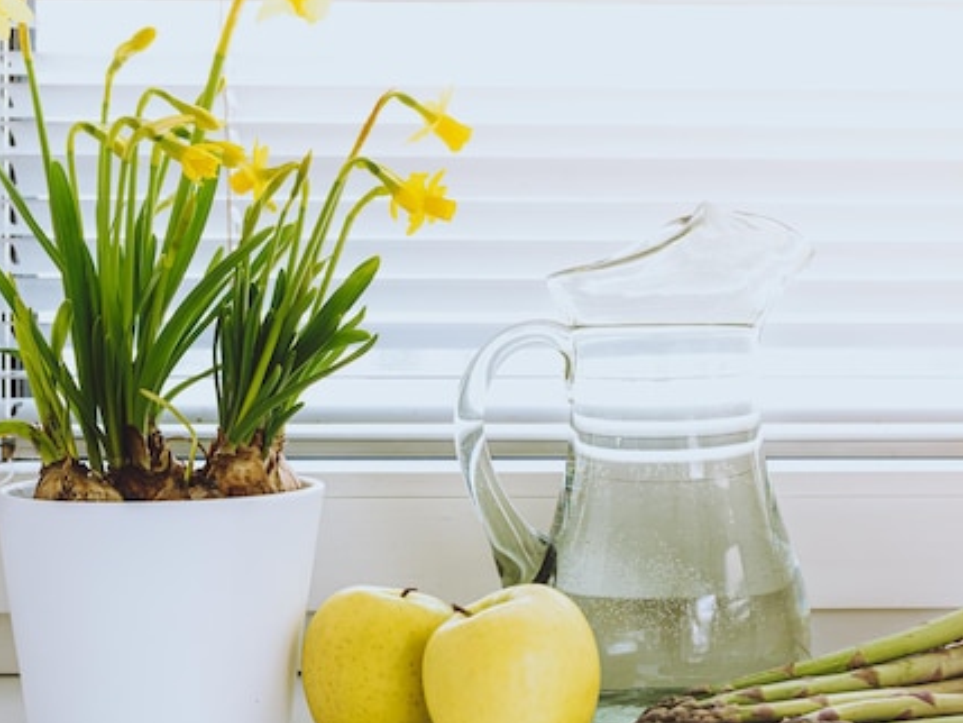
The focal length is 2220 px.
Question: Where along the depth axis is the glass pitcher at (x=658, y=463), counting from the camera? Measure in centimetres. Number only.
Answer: 95.8

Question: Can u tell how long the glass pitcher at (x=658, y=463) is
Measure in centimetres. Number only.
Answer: 20.5

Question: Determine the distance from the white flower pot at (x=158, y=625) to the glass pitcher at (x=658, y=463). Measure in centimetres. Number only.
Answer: 22.5

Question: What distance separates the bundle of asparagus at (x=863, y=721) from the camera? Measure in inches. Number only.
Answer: 35.4

